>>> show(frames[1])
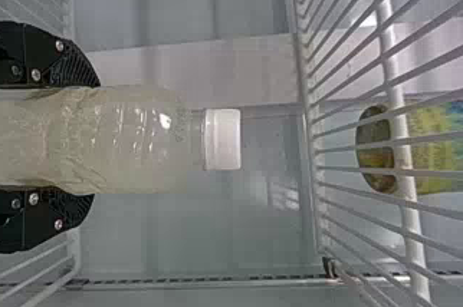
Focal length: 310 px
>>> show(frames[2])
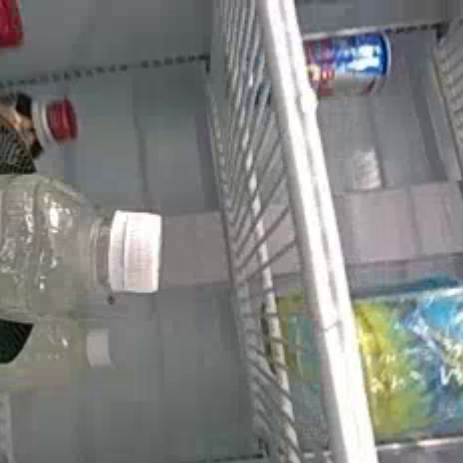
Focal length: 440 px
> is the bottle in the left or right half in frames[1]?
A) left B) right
A)
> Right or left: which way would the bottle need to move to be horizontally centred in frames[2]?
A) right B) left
A)
